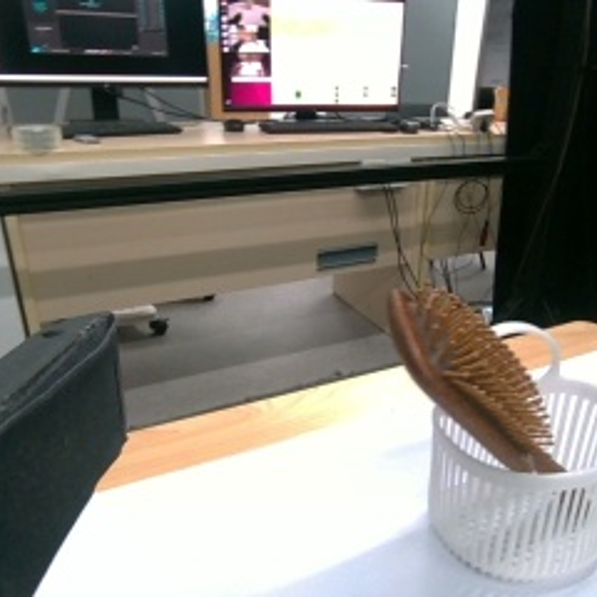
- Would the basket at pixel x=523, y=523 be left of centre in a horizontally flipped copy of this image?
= yes
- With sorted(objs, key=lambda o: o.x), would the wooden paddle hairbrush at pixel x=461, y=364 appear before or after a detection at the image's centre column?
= after
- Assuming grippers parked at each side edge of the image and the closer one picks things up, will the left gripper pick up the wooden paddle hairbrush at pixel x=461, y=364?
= no
